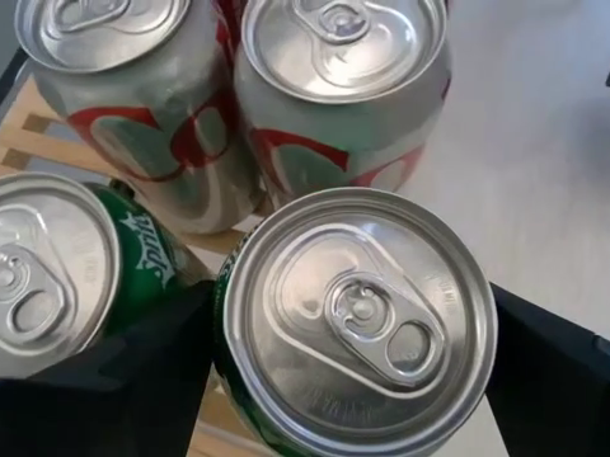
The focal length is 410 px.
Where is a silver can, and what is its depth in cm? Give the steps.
Position in the image: (345, 59)
Edges: (240, 101), (442, 101)
Span in pixels = 442 - 240 = 202 px
Actual span ≈ 5.7 cm
Depth = focal length · actual span / span in pixels = 410 · 5.7 / 202 = 11.6 cm
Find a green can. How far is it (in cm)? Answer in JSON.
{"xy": [45, 264], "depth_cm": 9.1}
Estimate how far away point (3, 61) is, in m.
1.66
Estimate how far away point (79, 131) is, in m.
0.13
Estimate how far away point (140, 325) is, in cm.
8.0
